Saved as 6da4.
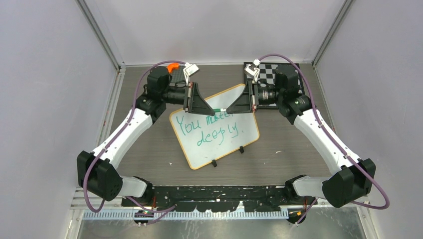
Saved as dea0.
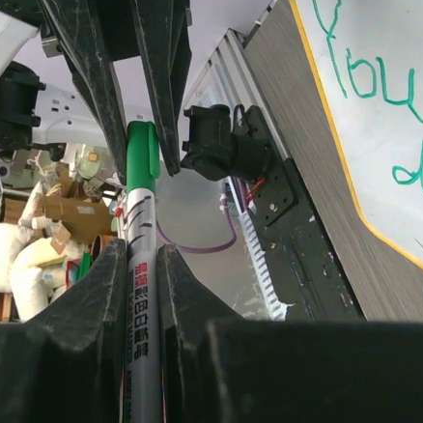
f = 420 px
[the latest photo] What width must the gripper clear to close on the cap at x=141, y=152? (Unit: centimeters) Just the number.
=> 1.3
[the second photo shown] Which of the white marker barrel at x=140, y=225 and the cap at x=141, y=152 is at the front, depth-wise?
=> white marker barrel
